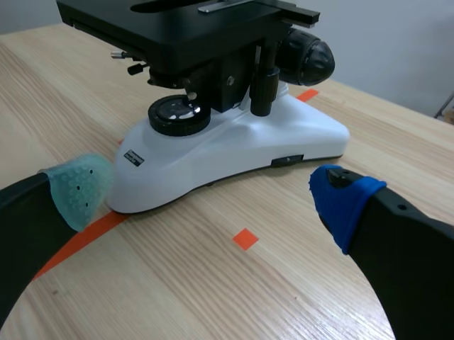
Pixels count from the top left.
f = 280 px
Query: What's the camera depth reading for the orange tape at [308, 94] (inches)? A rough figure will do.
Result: 20 inches, roughly.
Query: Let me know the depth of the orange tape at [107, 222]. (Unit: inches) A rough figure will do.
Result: Somewhere near 11 inches.
